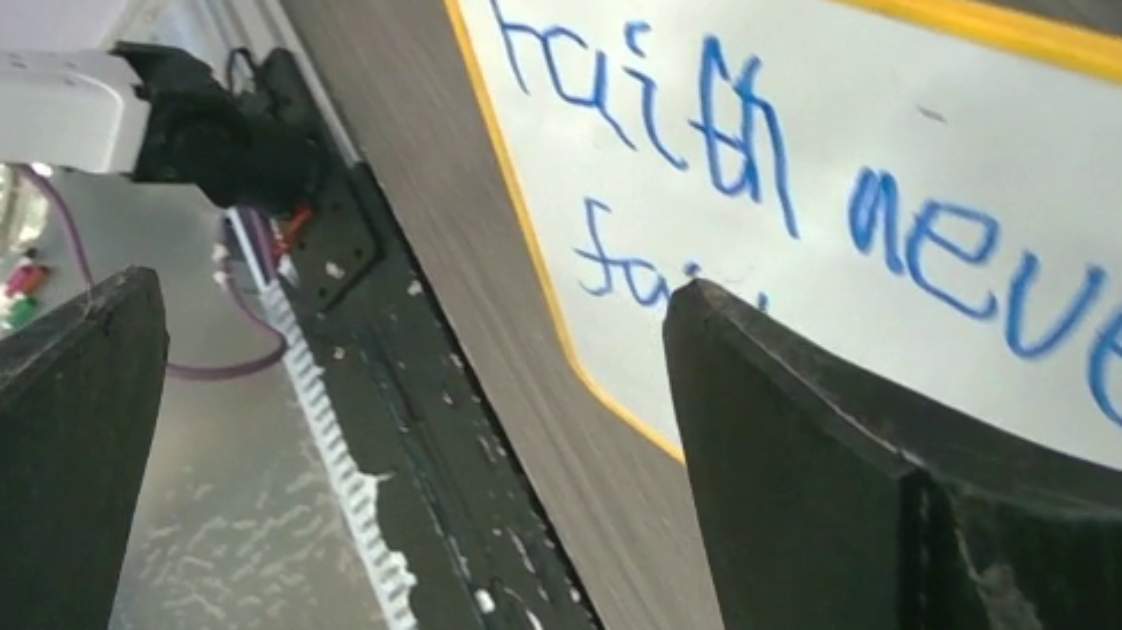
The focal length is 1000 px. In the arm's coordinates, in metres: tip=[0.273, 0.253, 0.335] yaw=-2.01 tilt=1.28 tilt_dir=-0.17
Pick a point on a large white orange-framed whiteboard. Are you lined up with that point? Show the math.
Large white orange-framed whiteboard: at (1086, 226)
Going straight down, the gripper lands at: (981, 407)
Offset right in the image ≈ 0.073 m
Offset up in the image ≈ 0.020 m
Image right, in the arm's axes = (cos(yaw), sin(yaw)) = (cos(-2.01), sin(-2.01)) = (-0.425, -0.905)
Image up, in the arm's axes = (-sin(yaw), cos(yaw)) = (0.905, -0.425)
Move = offset right * image right + offset up * image up = 0.073 * (-0.425, -0.905) + 0.020 * (0.905, -0.425) = (-0.013, -0.075) m
Target = tip + move = (0.273, 0.253) + (-0.013, -0.075) = (0.260, 0.178) m
Length of the move = sqrt((-0.013)^2 + (-0.075)^2) = 0.076 m
Lined up (within 0.02 m)? 0.076 >= 0.02, so no
